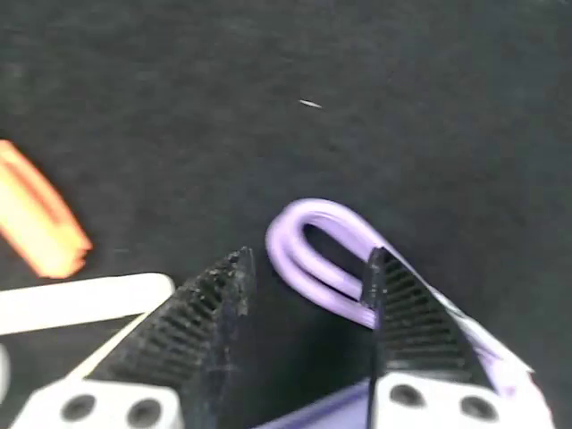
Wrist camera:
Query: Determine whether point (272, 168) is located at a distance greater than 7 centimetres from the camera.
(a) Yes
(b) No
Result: a
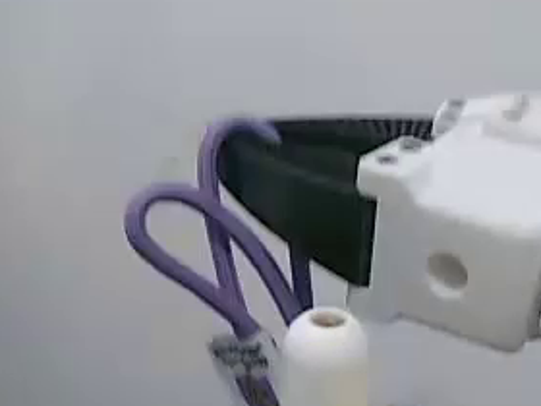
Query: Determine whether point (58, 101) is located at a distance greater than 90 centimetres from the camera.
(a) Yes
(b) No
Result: a
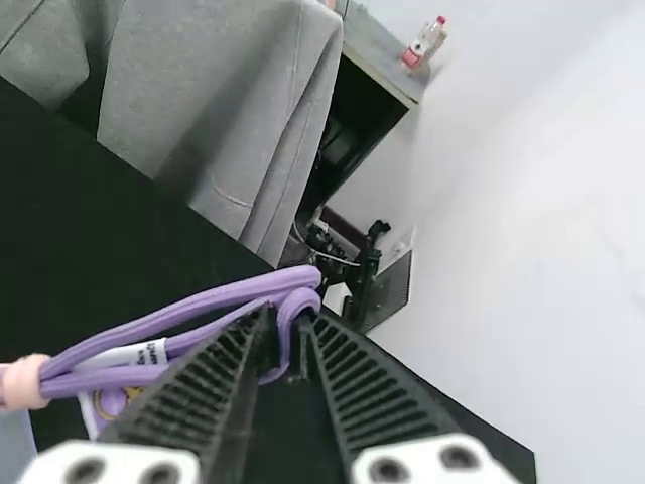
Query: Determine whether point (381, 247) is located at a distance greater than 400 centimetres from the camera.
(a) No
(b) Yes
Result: a
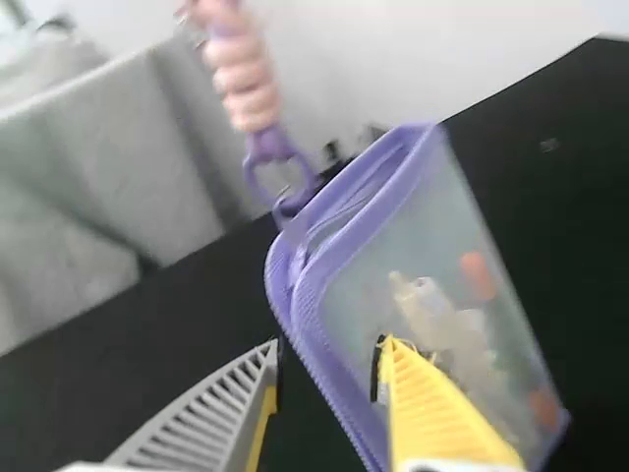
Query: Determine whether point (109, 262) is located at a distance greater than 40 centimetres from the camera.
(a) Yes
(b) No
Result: a
